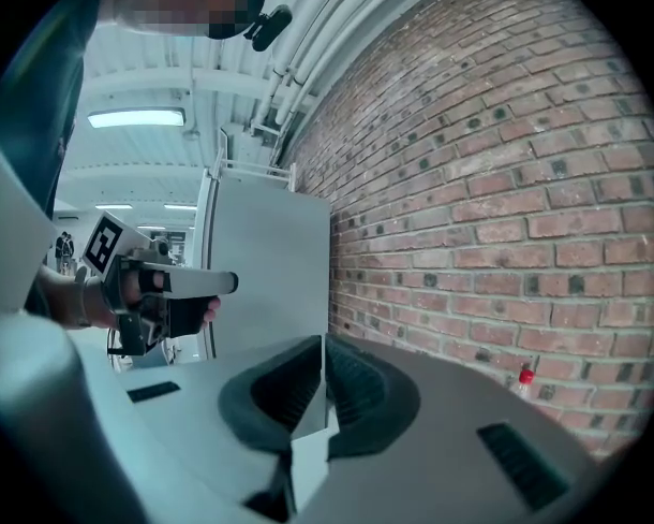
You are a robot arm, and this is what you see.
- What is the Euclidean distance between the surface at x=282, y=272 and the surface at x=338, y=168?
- 63.2 cm.
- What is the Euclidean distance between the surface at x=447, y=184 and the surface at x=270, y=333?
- 77.9 cm.
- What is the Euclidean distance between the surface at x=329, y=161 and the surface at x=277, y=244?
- 64.6 cm.
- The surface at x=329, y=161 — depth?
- 89.3 cm.
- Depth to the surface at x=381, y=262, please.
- 57.6 cm.
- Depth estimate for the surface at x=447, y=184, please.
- 36.2 cm.
